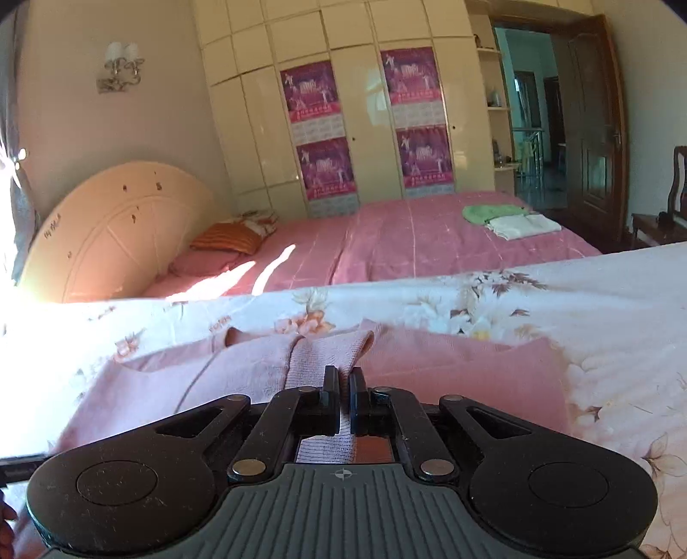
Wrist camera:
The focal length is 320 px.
What is the depth value of the spot at pixel (338, 225)?
A) 3.1 feet
B) 6.0 feet
C) 21.5 feet
D) 11.3 feet
B

What is the depth value of the spot at pixel (249, 188)?
A) 16.0 feet
B) 64.7 feet
C) 8.0 feet
D) 32.2 feet
C

What is the depth value of the spot at pixel (113, 148)?
A) 3.9 feet
B) 2.0 feet
C) 7.7 feet
A

What is the depth value of the spot at pixel (399, 335)?
A) 2.1 feet
B) 4.1 feet
C) 1.1 feet
C

What is the depth value of the spot at pixel (531, 200)?
A) 11.2 feet
B) 8.0 feet
A

